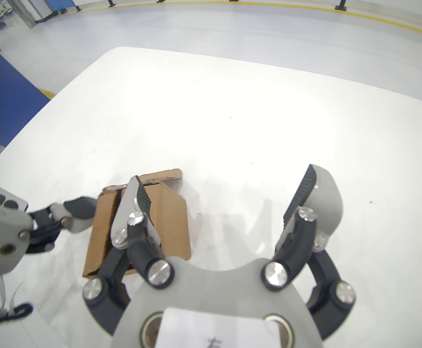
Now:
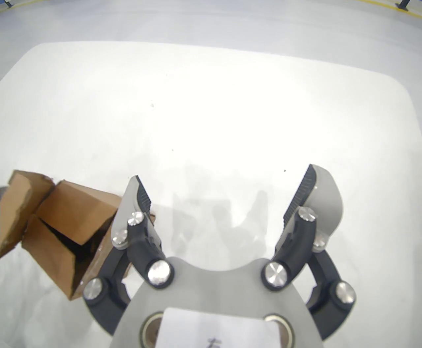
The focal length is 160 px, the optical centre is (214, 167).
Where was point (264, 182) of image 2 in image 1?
[351, 212]
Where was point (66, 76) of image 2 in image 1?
[145, 80]
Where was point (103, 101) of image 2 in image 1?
[181, 107]
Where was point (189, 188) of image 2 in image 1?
[269, 204]
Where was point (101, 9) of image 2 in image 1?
[160, 23]
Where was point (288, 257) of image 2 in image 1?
on the gripper
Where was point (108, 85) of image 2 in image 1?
[186, 93]
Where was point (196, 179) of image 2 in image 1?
[276, 197]
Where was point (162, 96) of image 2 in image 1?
[239, 109]
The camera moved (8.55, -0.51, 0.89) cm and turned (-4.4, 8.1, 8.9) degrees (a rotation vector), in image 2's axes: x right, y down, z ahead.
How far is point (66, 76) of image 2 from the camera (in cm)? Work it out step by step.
In image 1: (145, 80)
Lens distortion: too large to triangulate
Estimated depth ≈ 34.0 cm
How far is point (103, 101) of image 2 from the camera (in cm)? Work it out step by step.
In image 1: (181, 107)
Lens distortion: too large to triangulate
Estimated depth ≈ 29.9 cm
